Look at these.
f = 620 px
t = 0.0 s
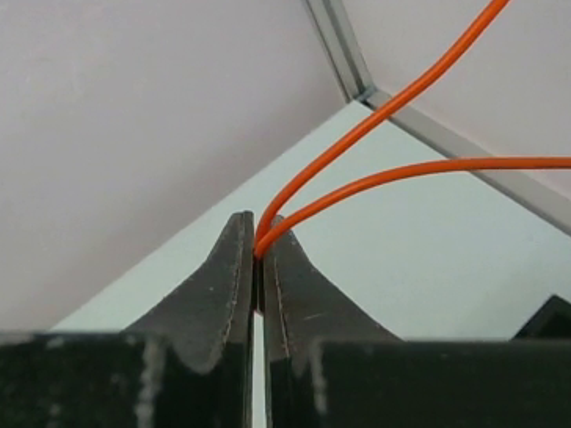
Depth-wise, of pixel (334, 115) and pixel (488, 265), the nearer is pixel (488, 265).
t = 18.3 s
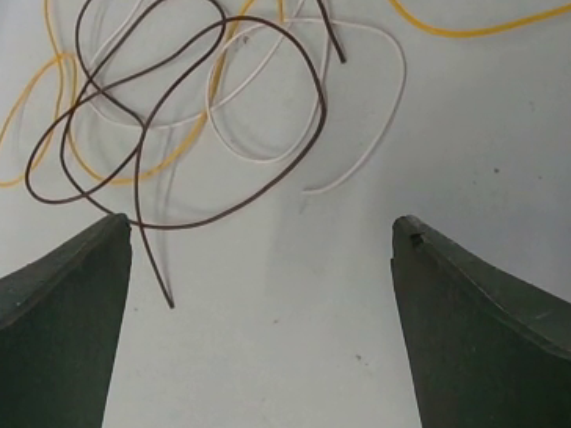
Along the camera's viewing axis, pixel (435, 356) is 0.116 metres out.
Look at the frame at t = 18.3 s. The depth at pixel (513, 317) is 0.087 metres.
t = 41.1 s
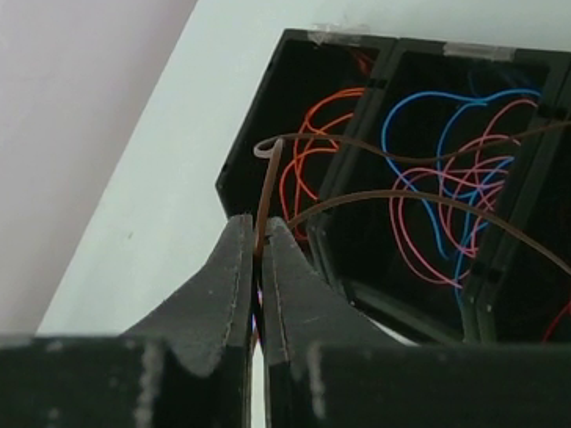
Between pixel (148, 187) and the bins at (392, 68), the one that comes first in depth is the bins at (392, 68).
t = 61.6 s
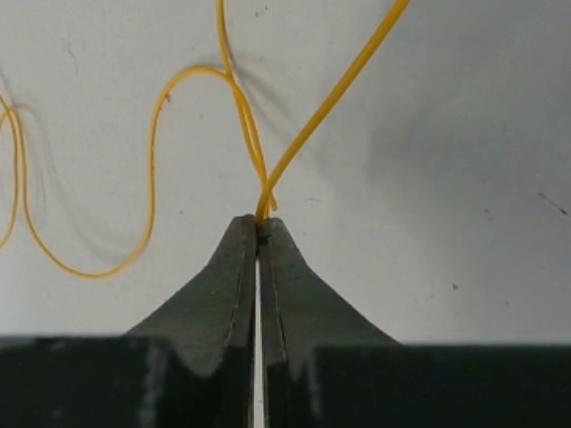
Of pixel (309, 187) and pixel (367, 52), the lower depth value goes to pixel (367, 52).
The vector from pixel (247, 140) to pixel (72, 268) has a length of 0.164 metres.
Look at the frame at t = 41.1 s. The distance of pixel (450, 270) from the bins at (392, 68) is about 0.137 metres.
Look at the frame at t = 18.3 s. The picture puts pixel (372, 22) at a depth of 0.242 metres.
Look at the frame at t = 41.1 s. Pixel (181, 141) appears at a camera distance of 0.691 metres.
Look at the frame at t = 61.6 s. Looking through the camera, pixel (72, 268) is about 0.327 metres away.
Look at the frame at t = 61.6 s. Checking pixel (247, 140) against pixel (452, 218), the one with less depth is pixel (452, 218).
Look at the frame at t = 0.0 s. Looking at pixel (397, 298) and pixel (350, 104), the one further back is pixel (350, 104).
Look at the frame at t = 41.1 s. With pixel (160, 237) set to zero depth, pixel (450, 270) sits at -0.253 metres.
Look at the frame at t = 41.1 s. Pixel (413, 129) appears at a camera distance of 0.420 metres.
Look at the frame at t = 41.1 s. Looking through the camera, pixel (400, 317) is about 0.382 metres away.
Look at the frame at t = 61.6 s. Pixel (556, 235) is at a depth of 0.151 metres.
